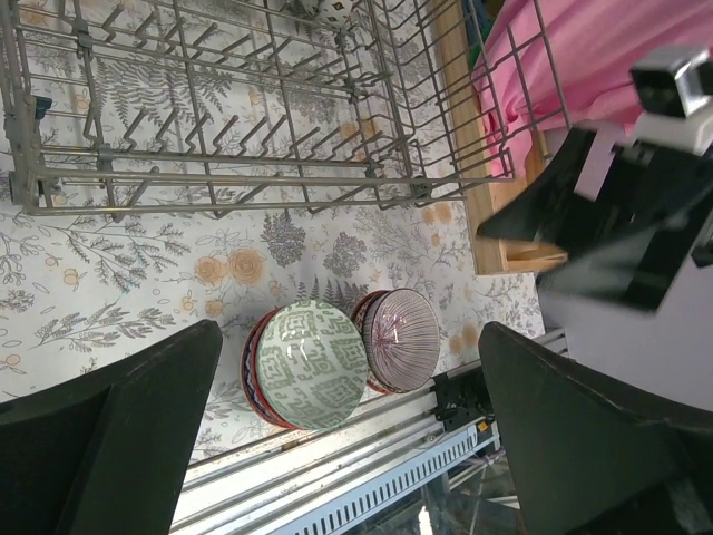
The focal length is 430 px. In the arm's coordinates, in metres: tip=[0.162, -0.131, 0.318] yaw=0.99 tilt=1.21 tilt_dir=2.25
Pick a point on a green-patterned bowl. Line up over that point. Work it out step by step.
Green-patterned bowl: at (313, 368)
Spot straight below the gripper: (137, 353)
Gap right in the image ≈ 0.159 m
Gap up in the image ≈ -0.011 m
Image right, in the arm's axes = (cos(yaw), sin(yaw)) = (cos(0.99), sin(0.99)) = (0.549, 0.836)
Image up, in the arm's axes = (-sin(yaw), cos(yaw)) = (-0.836, 0.549)
Move = gap right × image right + gap up × image up = 0.159 × (0.549, 0.836) + (-0.011) × (-0.836, 0.549) = (0.096, 0.127) m
Goal = tip + move = (0.162, -0.131) + (0.096, 0.127) = (0.258, -0.004) m
Distance to move = √(0.096² + 0.127²) = 0.159 m
Lined up already (within 0.02 m)? 0.159 ≥ 0.02, so no
